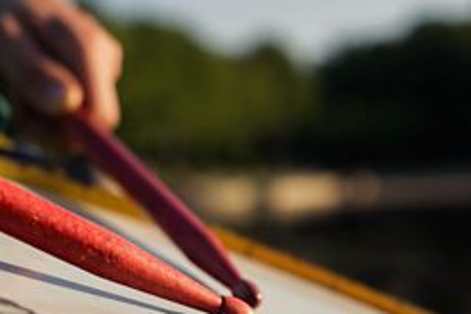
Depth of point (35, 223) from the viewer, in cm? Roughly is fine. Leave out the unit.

79

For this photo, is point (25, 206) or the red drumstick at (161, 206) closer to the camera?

point (25, 206)

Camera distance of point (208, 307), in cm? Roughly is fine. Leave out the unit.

84

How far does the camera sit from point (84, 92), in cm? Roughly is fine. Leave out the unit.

120

